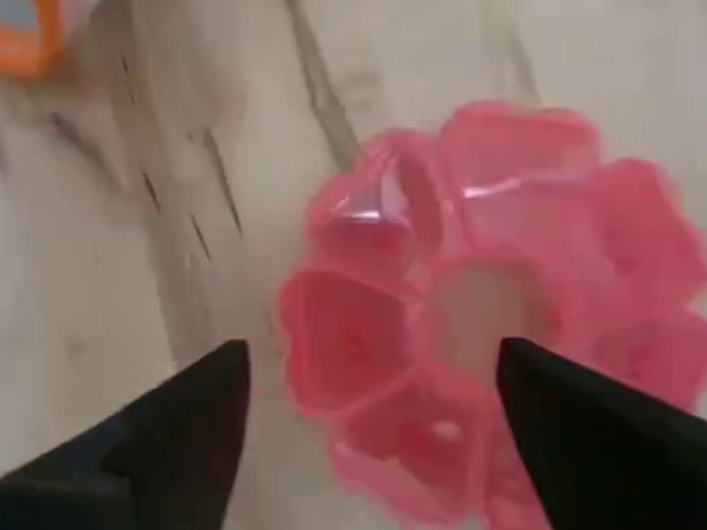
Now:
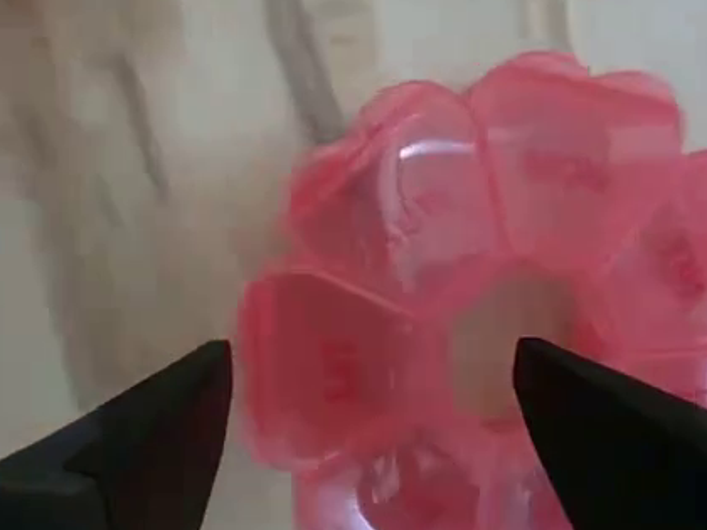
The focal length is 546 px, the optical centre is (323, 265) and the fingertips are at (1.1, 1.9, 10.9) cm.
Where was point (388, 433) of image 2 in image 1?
[394, 388]
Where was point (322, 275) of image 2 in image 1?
[336, 270]
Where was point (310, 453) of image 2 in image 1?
[336, 405]
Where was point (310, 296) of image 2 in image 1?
[329, 287]
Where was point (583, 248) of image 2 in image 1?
[533, 239]
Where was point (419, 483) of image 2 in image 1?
[421, 426]
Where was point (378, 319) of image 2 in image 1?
[381, 300]
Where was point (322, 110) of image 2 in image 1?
[349, 153]
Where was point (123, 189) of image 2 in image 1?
[209, 222]
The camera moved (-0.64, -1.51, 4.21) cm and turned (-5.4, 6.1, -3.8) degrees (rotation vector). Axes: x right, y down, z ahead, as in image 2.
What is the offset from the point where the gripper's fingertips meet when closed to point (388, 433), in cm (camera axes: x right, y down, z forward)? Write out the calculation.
In image 1: (394, 388)
Lens distortion: small
With the camera's turn undone = (394, 388) rotated by (5.4, -6.1, 3.8) degrees = (328, 337)
Disparity in y = 337 - 433 = -96 px
Pixels from centre = 337 - 265 = 72 px
Depth = (focal length * move down - pixels from centre * move ahead) / disparity = (546 * (-1.51) - 72 * 4.21) / (-96) = (-824.46 - 303.12) / (-96) = -1127.58 / (-96) = 11.7 cm
Right of the camera = (x - centre x) * depth / focal length = (388 - 323) * 11.7 / 546 = 1.4 cm
Down from the camera = (y - centre y) * depth / focal length = (433 - 265) * 11.7 / 546 = 3.6 cm
Offset = (right, down, depth) - fingertips = (1.4, 3.6, 11.7) - (1.1, 1.9, 10.9) = (0.3, 1.7, 0.8) cm
Would closing now pinch that exact spot? no
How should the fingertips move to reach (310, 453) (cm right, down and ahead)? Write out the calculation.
In image 1: (336, 405)
Lens distortion: small
With the camera's turn undone = (336, 405) rotated by (5.4, -6.1, 3.8) degrees = (271, 350)
Disparity in y = 350 - 453 = -103 px
Pixels from centre = 350 - 265 = 85 px
Depth = (focal length * move down - pixels from centre * move ahead) / disparity = (546 * (-1.51) - 85 * 4.21) / (-103) = (-824.46 - 357.85) / (-103) = -1182.31 / (-103) = 11.5 cm
Right of the camera = (x - centre x) * depth / focal length = (310 - 323) * 11.5 / 546 = -0.3 cm
Down from the camera = (y - centre y) * depth / focal length = (453 - 265) * 11.5 / 546 = 4.0 cm
Offset = (right, down, depth) - fingertips = (-0.3, 4.0, 11.5) - (1.1, 1.9, 10.9) = (-1.4, 2.1, 0.6) cm
Would closing now pinch that exact spot? no
